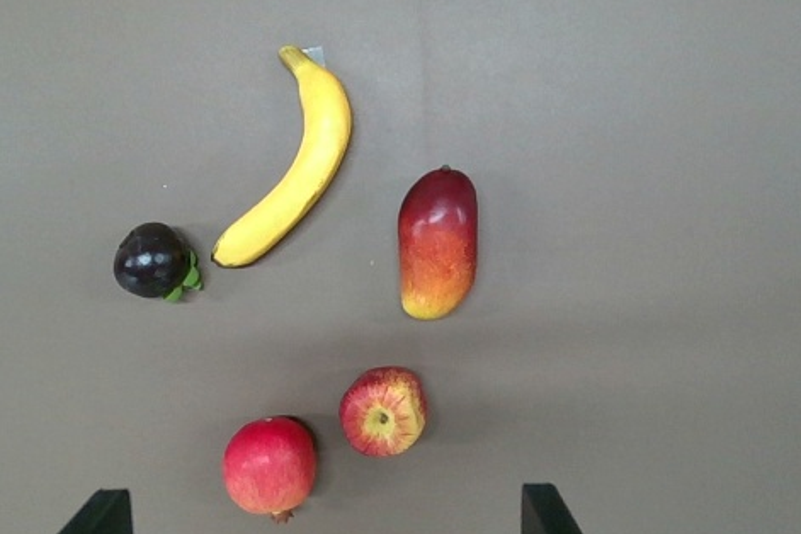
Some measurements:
**Question:** Tell me the horizontal and vertical moves to align the end effector with the banana.
1: left: 6.7 centimetres / down: 6.2 centimetres 2: left: 6.7 centimetres / up: 6.2 centimetres 3: right: 6.7 centimetres / down: 6.2 centimetres 4: right: 6.7 centimetres / up: 6.2 centimetres
**Answer:** 2: left: 6.7 centimetres / up: 6.2 centimetres

**Question:** Which way is the apple near 385,405 from the fingertips, left or right, and how far?
**Answer:** right: 1.9 centimetres

**Question:** In gripper-forward terms, how far away is the apple near 385,405 from the tips?
1: 11.0 centimetres 2: 34.5 centimetres 3: 61.0 centimetres 4: 19.5 centimetres
**Answer:** 2: 34.5 centimetres

